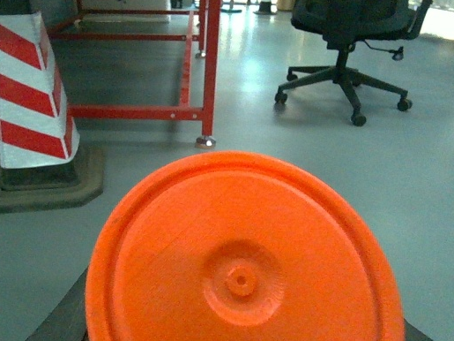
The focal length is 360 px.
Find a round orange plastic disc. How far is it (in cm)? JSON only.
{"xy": [234, 264], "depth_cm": 6.5}
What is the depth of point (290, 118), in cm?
165.1
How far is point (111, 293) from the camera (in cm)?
6.4
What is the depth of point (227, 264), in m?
0.07
